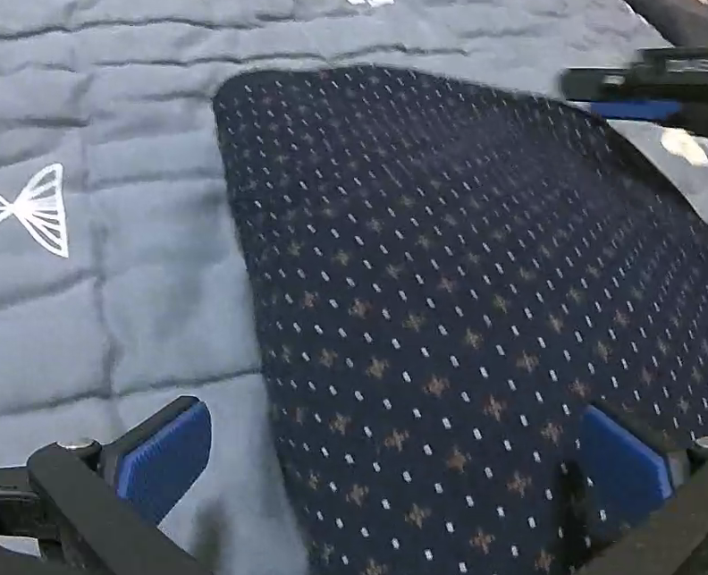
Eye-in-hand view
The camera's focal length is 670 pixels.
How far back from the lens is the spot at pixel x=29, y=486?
About 0.088 m from the camera.
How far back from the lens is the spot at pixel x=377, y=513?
About 0.164 m from the camera.
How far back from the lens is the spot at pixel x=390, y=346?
About 0.195 m from the camera.
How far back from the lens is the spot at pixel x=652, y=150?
About 0.452 m from the camera.
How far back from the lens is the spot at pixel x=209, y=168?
About 0.307 m from the camera.
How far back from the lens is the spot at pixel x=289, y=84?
About 0.301 m from the camera.
